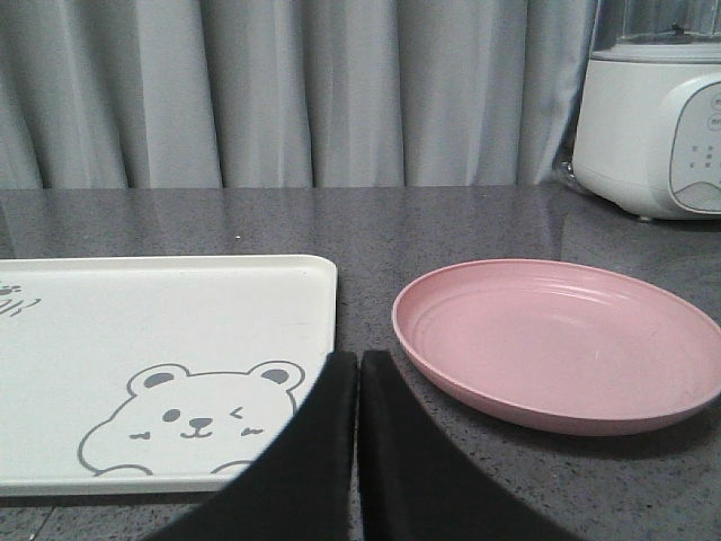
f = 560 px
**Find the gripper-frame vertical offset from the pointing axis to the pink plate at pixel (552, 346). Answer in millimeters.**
117 millimeters down

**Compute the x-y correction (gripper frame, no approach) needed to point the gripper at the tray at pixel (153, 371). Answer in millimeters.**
125 millimeters left / 122 millimeters down

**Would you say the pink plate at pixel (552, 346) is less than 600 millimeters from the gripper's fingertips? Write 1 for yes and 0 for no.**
1

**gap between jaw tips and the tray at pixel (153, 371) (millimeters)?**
265 millimeters

